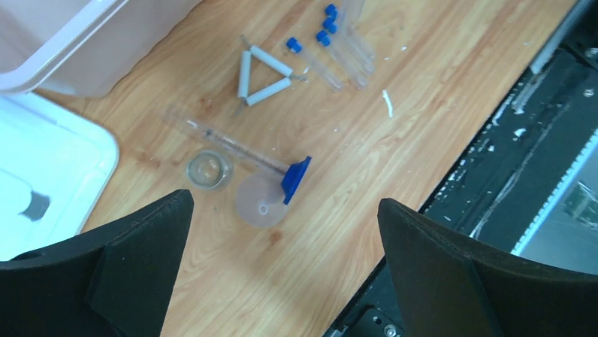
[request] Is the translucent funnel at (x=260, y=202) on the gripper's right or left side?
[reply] Left
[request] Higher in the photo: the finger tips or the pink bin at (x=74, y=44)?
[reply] The pink bin at (x=74, y=44)
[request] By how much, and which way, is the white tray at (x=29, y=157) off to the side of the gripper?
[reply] Left: 28.0 cm
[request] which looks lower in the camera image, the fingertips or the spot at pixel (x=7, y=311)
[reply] The spot at pixel (x=7, y=311)
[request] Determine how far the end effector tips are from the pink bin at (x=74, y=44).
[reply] 19.4 cm
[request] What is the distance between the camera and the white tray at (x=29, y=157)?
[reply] 34.9 cm
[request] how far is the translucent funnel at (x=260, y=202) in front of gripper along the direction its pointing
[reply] 12.0 cm
